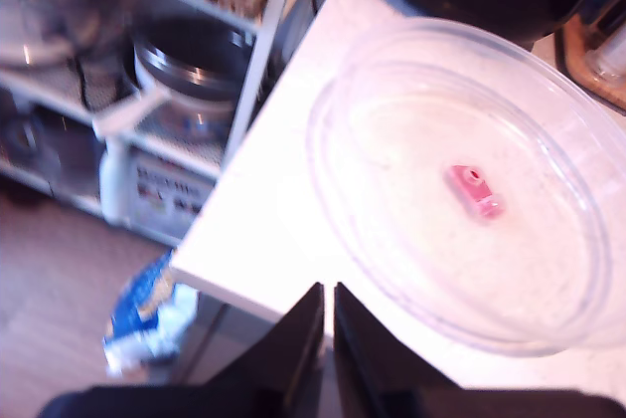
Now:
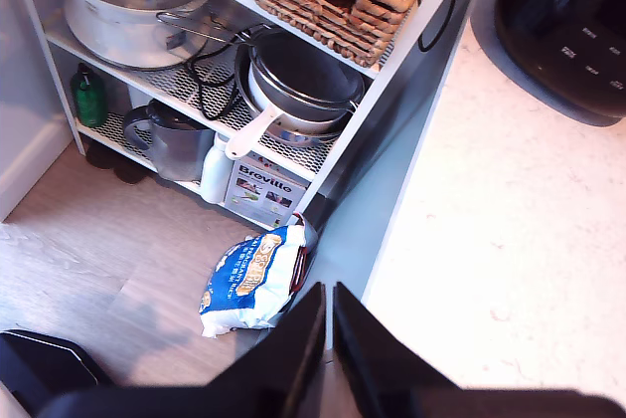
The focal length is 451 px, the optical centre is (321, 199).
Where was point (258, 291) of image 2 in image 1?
[163, 308]
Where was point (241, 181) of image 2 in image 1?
[143, 188]
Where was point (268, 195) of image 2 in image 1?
[175, 202]
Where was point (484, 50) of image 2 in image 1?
out of view
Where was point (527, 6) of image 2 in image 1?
out of view
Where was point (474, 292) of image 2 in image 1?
[350, 217]
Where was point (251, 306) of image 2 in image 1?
[157, 328]
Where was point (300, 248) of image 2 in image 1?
hidden
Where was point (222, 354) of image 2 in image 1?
hidden
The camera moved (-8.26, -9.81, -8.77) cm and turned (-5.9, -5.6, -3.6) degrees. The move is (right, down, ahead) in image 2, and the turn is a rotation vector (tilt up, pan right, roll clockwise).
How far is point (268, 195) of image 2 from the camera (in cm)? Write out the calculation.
In image 1: (175, 202)
Lens distortion: small
With the camera's turn undone = (175, 202) rotated by (5.9, 5.6, 3.6) degrees = (223, 148)
Parallax in y = 148 - 195 = -47 px
Pixels from centre = 148 - 199 = -51 px
Depth = (focal length * move down - pixels from centre * move ahead) / parallax = (451 * (-9.81) - (-51) * (-8.77)) / (-47) = (-4424.31 - 447.27) / (-47) = -4871.58 / (-47) = 103.7 cm
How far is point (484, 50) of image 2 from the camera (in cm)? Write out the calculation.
In image 1: out of view, so can't triangulate
Depth by eye ~ 54.8 cm
